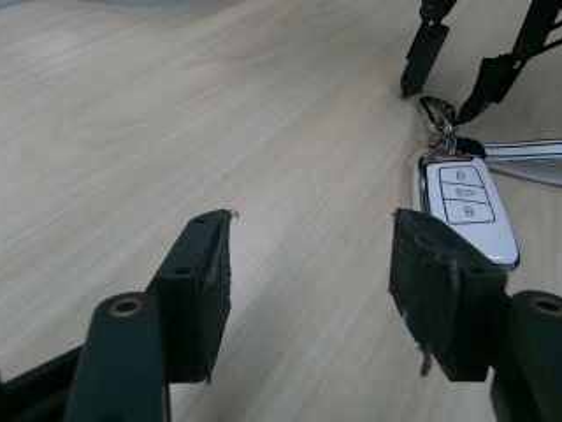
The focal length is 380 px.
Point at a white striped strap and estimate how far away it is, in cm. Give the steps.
Position in the image: (554, 164)
Endpoints: (551, 139), (551, 185)
Apparent size = 185 − 139 = 46 px
Physical size ≈ 2.6 cm
Distance = focal length × physical size ÷ apparent size = 380 × 2.6 ÷ 46 = 21.5 cm
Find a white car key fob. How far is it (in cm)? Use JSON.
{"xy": [466, 206], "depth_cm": 16.4}
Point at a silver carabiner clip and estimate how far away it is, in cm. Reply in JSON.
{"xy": [439, 109], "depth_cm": 22.7}
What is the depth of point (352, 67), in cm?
24.6
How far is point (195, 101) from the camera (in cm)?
19.9
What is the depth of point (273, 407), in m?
0.119
